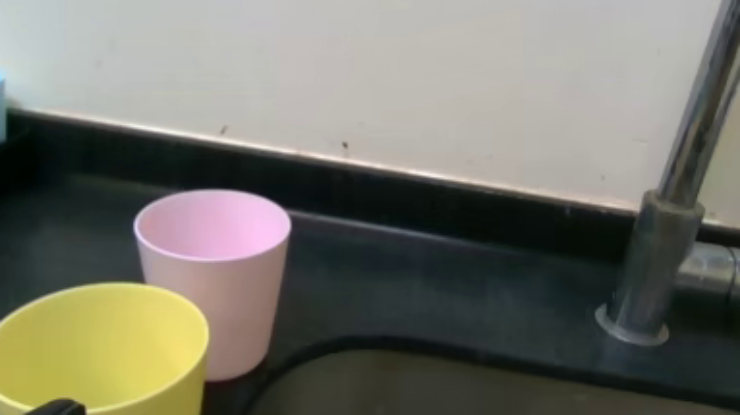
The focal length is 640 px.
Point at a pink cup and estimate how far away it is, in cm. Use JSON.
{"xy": [213, 232], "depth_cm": 34.1}
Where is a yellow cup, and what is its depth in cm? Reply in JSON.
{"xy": [101, 346], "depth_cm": 26.2}
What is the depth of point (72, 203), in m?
0.478
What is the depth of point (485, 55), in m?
0.468
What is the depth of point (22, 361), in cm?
23.7
